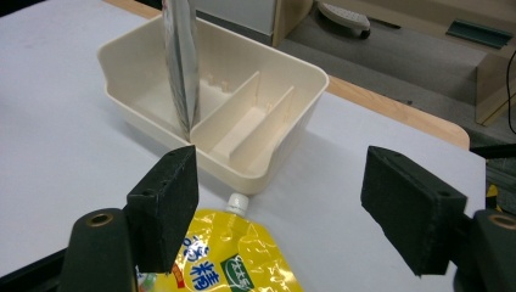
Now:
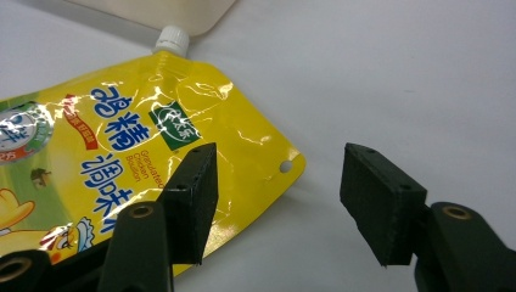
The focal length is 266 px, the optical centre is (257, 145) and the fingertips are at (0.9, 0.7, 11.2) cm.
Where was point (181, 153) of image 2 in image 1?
out of view
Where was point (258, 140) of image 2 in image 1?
out of view
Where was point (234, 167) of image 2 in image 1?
out of view
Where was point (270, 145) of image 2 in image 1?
out of view
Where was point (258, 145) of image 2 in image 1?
out of view
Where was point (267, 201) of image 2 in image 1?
out of view
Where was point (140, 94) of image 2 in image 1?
[215, 246]
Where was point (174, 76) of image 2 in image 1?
[237, 234]
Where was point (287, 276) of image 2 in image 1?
out of view
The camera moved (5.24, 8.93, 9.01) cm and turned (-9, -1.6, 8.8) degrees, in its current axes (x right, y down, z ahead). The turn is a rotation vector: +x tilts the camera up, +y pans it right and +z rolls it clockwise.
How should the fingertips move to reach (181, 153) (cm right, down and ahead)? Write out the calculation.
Same point in image 1: out of view, so can't triangulate
Depth by eye ≈ 14.8 cm
Right of the camera = (x − centre x) × depth ÷ focal length = (181 − 257) × 14.8 ÷ 266 = -4.2 cm
Down from the camera = (y − centre y) × depth ÷ focal length = (153 − 145) × 14.8 ÷ 266 = 0.4 cm
From the fingertips = (right, down, depth) − fingertips = (-4.2, 0.4, 14.8) − (0.9, 0.7, 11.2) = (-5.1, -0.3, 3.6) cm
Would closing now pinch that exact spot? no
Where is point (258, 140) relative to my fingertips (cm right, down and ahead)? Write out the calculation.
Same point in image 1: out of view, so can't triangulate
Depth by eye ≈ 14.3 cm
Right of the camera = (x − centre x) × depth ÷ focal length = (258 − 257) × 14.3 ÷ 266 = 0.1 cm
Down from the camera = (y − centre y) × depth ÷ focal length = (140 − 145) × 14.3 ÷ 266 = -0.3 cm
From the fingertips = (right, down, depth) − fingertips = (0.1, -0.3, 14.3) − (0.9, 0.7, 11.2) = (-0.8, -1.0, 3.1) cm
Would closing now pinch that exact spot? no
